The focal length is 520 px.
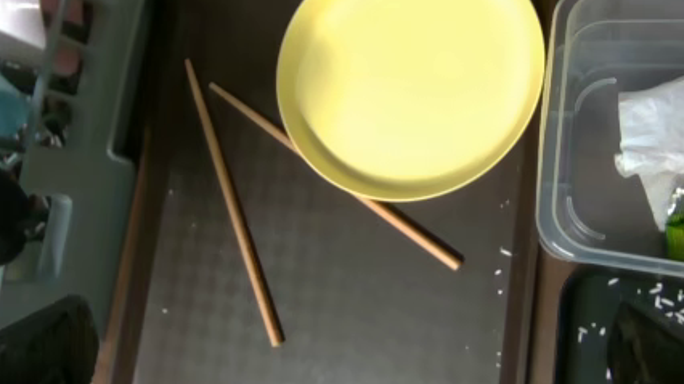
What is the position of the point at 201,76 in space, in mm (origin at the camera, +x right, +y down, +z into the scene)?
(-116, -96, 426)

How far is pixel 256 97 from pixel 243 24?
6.4 cm

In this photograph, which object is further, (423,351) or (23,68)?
(23,68)

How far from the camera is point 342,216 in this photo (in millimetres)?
373

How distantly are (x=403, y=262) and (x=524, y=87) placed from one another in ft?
0.46

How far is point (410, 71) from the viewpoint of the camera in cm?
36.4

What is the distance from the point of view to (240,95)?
0.41m

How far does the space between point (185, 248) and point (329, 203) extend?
12.6 cm

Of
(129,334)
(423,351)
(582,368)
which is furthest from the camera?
(129,334)

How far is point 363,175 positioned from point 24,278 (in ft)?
0.81

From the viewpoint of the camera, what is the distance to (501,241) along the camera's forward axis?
336 mm

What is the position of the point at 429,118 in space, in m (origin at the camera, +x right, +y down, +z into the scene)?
(0.060, -0.051, 0.357)

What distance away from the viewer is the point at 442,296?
34.5 cm

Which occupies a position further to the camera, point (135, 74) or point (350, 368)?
point (135, 74)

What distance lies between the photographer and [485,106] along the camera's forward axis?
1.126ft

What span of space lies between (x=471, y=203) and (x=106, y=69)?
29.3 centimetres

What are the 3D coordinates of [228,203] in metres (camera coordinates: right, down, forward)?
(-0.086, 0.008, 0.401)

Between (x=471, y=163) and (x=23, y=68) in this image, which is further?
(x=23, y=68)

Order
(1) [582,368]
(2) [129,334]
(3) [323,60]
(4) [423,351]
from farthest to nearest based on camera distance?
(2) [129,334]
(3) [323,60]
(4) [423,351]
(1) [582,368]

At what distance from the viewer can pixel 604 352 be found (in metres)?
0.31

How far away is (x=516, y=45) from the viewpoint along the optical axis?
1.105 ft

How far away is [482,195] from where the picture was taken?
34.2cm

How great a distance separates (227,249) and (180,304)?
0.189 ft
